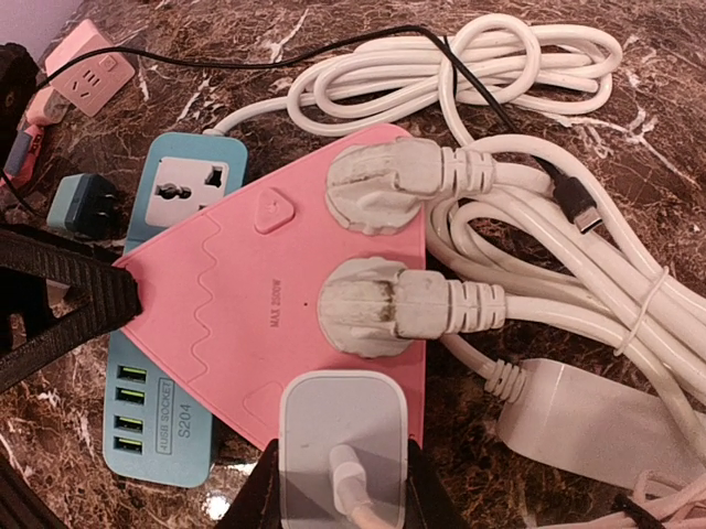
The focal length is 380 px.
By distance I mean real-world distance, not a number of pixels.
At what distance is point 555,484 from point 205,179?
205 mm

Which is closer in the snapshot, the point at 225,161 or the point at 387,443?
the point at 387,443

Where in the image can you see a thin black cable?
(579, 209)

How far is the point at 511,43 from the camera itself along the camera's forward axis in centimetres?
14.8

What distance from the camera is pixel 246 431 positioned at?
11.4 cm

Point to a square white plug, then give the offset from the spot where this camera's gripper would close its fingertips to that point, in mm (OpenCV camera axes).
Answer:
(342, 413), offset (0, -21, -18)

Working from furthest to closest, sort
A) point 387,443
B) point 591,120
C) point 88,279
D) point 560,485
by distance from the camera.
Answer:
point 591,120 > point 560,485 > point 88,279 > point 387,443

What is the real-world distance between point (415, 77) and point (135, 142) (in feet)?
0.667

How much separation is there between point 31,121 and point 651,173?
51.2cm

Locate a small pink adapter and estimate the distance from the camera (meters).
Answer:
(88,61), 0.231 meters

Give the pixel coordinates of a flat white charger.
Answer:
(596,424)

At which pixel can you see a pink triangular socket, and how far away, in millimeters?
(254, 298), 122 millimeters

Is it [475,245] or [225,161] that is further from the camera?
[225,161]

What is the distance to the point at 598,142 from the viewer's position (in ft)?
0.529

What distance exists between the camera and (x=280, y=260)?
125mm

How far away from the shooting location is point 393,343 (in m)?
0.109

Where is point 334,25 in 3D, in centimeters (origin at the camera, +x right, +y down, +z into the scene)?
(-0.6, -16.7, 22.7)

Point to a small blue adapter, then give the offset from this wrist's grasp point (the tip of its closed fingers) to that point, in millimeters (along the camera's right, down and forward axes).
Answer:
[83, 204], offset (-167, -91, 108)

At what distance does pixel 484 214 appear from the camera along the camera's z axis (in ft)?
0.405

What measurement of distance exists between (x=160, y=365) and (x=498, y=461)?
0.446 feet

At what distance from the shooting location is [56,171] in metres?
0.265

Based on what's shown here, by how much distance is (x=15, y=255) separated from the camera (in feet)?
0.281

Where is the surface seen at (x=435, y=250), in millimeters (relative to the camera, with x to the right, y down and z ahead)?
(37, -6, 148)
